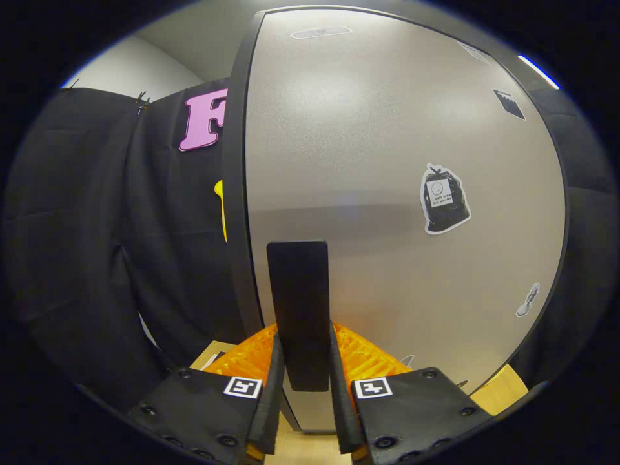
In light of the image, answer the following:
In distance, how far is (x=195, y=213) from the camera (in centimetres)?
60.2

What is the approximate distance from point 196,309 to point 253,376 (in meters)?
0.795

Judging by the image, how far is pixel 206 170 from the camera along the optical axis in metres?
0.532

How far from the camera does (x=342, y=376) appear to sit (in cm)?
6.6

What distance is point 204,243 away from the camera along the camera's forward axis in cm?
62.8

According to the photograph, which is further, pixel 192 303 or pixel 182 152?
pixel 192 303

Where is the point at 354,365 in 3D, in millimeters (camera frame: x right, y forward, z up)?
(21, 75, -68)

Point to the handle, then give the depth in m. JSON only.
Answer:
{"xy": [299, 310], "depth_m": 0.100}

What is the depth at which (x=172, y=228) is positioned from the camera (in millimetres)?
625

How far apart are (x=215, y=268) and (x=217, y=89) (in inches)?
29.63

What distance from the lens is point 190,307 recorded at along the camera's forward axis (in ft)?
2.211

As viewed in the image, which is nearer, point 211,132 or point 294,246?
point 294,246

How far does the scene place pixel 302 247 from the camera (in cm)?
9.5

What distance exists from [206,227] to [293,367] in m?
0.607

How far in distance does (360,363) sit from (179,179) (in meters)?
0.746

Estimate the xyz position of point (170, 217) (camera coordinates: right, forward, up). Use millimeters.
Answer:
(-493, 616, 61)

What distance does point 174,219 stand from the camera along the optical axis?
1.987 ft

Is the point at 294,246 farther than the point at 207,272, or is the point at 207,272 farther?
the point at 207,272
